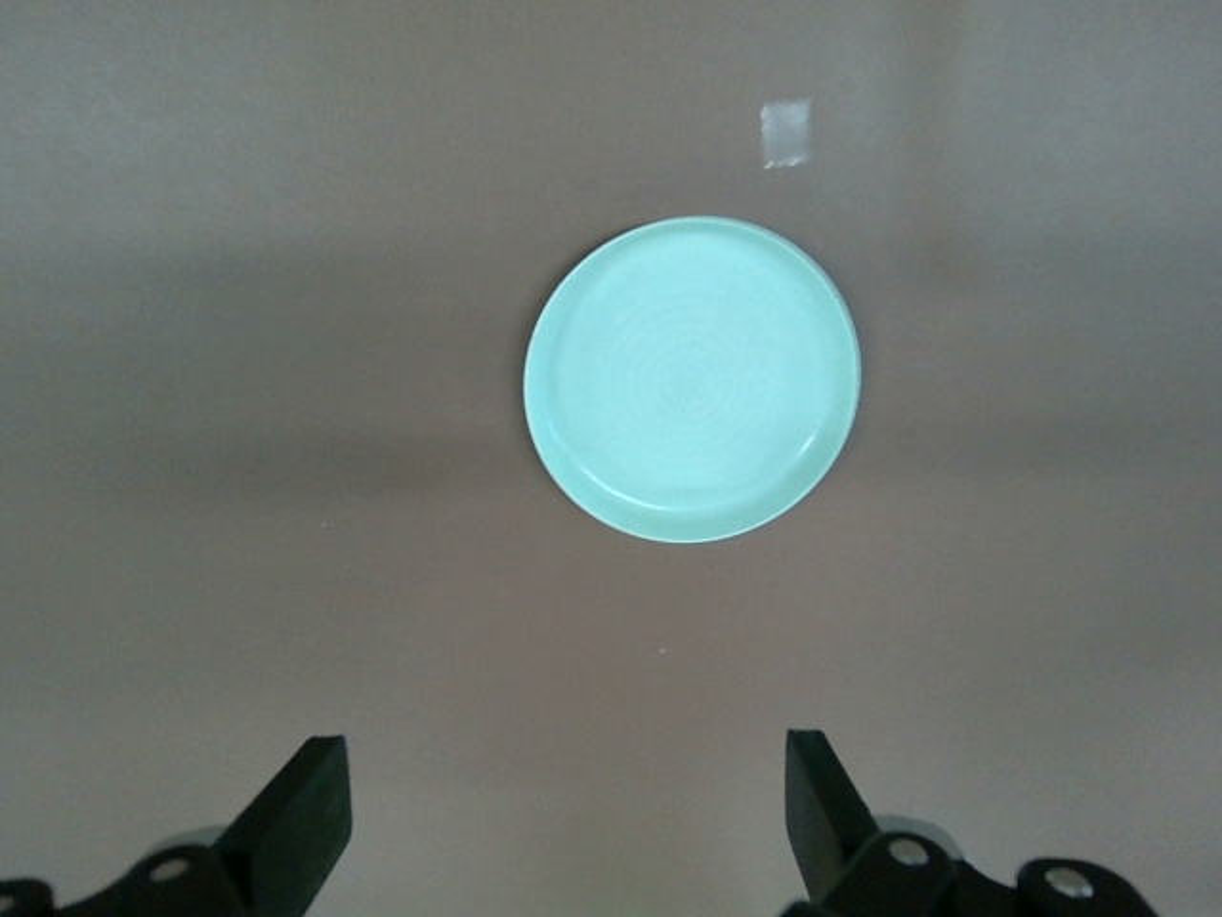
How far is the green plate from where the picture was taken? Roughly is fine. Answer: 42 cm.
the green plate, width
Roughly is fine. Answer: My estimate is 19 cm.
